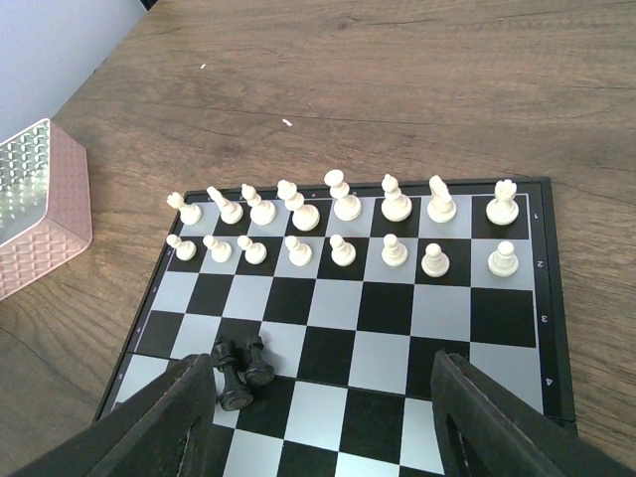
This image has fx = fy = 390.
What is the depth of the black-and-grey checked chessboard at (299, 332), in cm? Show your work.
Real size ≈ 27.9 cm
Edges: (128, 339), (563, 323)
Size in pixels = √((563 − 128)² + (339 − 323)²) = 435 px
Distance from the camera = focal length × real size / size in pixels = 390 × 27.9 / 435 = 25.0 cm
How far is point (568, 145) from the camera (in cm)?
26.5
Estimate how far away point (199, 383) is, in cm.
8.8
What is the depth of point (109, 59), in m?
0.577
